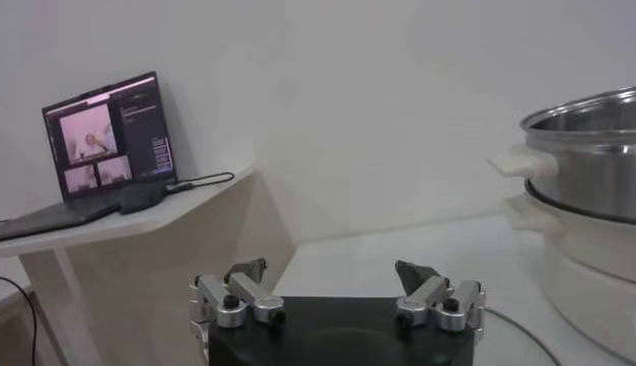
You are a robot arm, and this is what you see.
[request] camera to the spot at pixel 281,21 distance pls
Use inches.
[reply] Around 26.7 inches.
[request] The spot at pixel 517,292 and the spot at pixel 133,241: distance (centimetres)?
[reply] Around 88.3 centimetres.
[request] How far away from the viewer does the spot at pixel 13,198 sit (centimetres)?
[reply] Around 95.1 centimetres.
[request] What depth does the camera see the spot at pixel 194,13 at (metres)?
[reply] Around 0.714 metres.
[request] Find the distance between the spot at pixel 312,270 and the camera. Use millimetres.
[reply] Around 646 millimetres.
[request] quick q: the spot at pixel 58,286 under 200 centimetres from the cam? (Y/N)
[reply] Y.
